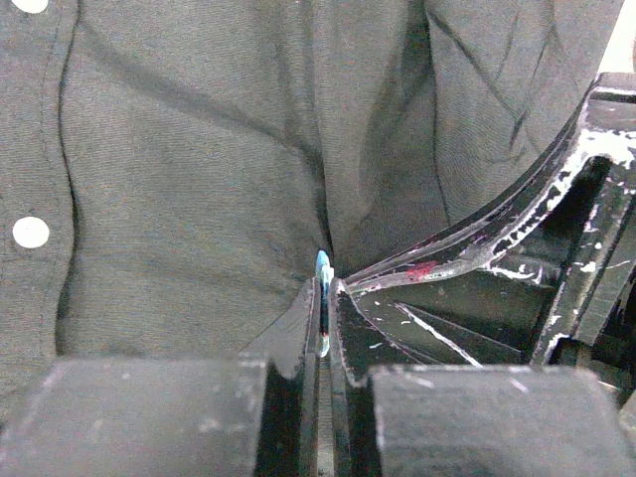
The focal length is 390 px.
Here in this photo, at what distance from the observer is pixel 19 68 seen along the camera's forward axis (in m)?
0.142

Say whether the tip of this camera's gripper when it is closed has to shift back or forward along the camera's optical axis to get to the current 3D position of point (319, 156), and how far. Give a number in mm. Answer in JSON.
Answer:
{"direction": "forward", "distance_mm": 24}

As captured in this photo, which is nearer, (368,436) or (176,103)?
(368,436)

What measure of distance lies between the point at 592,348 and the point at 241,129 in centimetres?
14.2

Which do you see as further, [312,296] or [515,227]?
[312,296]

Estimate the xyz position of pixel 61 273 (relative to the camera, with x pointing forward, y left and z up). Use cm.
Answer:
(14.9, 10.2, -1.3)

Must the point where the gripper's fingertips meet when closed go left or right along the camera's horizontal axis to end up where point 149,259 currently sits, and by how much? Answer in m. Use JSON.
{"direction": "left", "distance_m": 0.072}

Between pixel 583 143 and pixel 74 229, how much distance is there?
165 millimetres

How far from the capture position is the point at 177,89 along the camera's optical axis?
158mm

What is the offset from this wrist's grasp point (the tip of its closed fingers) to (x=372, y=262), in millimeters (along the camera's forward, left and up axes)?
(29, -22, 8)

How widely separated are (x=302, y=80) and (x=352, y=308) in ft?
0.357

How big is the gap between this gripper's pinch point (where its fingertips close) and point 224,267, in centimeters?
4.7

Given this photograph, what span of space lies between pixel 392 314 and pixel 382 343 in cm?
5.3

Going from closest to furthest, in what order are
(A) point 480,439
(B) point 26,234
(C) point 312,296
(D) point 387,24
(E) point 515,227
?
(A) point 480,439
(E) point 515,227
(C) point 312,296
(B) point 26,234
(D) point 387,24

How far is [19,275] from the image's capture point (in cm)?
14.5

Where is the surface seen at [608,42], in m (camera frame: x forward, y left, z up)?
(0.205, -0.152, 0.105)

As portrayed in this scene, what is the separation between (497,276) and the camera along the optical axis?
10.0cm

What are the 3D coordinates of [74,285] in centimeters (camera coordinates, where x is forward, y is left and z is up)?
(15.1, 9.8, -1.8)

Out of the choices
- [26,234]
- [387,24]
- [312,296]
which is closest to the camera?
[312,296]

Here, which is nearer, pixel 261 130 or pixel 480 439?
pixel 480 439

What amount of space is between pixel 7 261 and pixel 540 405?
0.580ft

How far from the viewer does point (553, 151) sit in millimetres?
101

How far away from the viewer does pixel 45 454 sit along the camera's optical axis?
30 millimetres

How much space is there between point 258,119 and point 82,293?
0.100 m

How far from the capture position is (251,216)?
166 millimetres

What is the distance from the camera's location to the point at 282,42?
167 mm

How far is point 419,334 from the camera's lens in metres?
0.132
